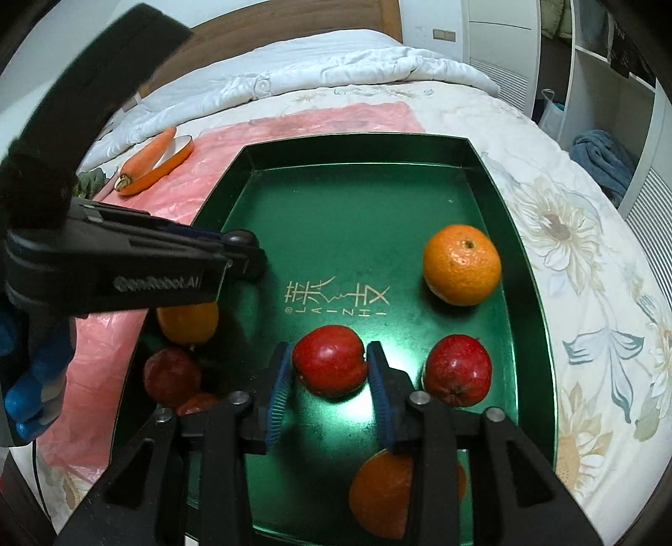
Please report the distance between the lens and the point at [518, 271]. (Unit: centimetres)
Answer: 11.8 centimetres from the camera.
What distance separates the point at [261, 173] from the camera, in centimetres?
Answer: About 24.2 centimetres.
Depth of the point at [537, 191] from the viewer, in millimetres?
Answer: Its depth is about 189 millimetres.
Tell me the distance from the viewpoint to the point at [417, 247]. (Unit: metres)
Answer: Approximately 0.162 metres.
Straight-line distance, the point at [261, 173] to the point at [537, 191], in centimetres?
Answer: Somewhere around 29.0 centimetres.
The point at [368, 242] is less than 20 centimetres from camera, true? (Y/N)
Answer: Y
